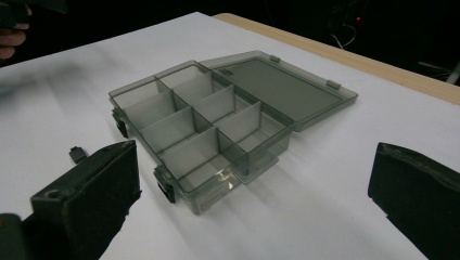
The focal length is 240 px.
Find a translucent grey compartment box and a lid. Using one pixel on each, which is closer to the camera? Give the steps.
Translucent grey compartment box: at (213, 113), depth ≈ 29.8 cm
Lid: at (307, 96), depth ≈ 33.1 cm
Comparison: 29.8 < 33.1
Closer: translucent grey compartment box
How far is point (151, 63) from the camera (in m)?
0.446
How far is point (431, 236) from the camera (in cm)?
6.4
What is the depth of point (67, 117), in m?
0.338
